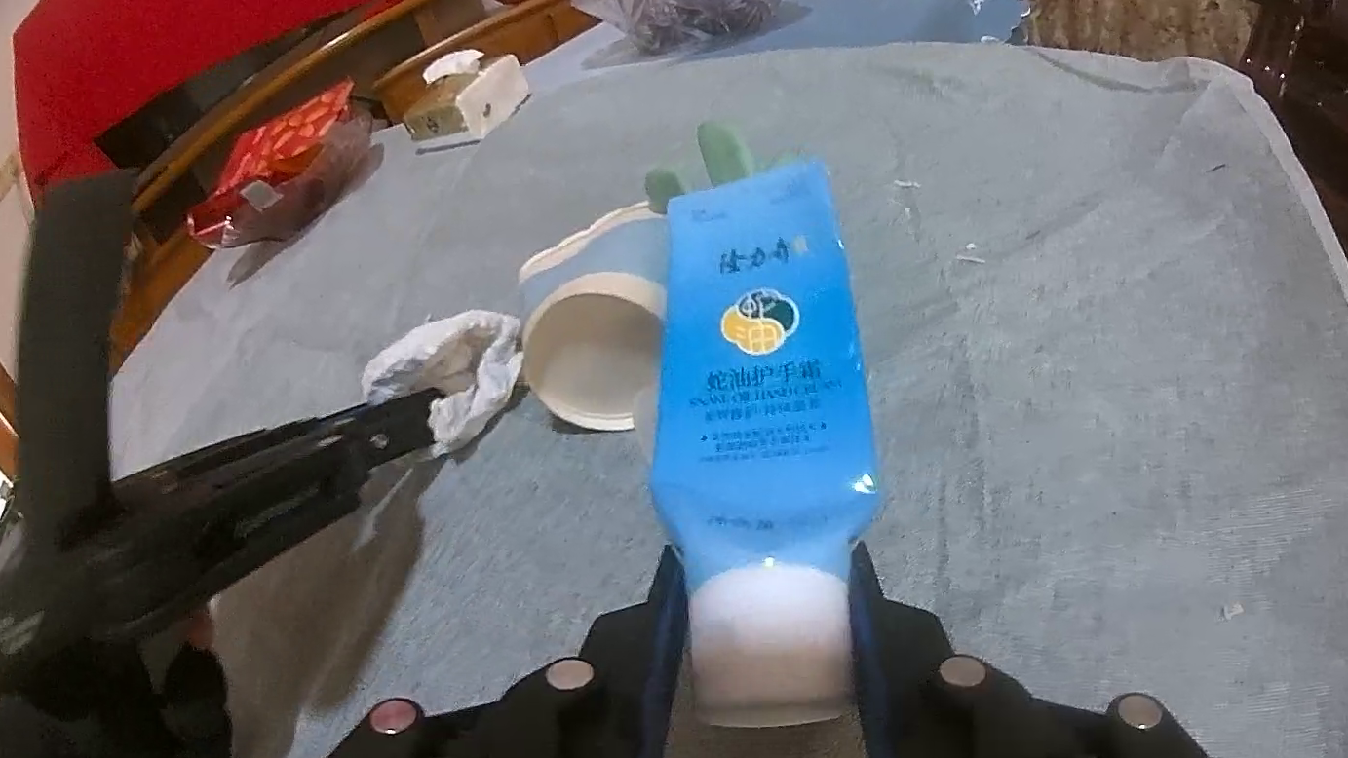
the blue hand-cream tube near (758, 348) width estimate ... 5 centimetres
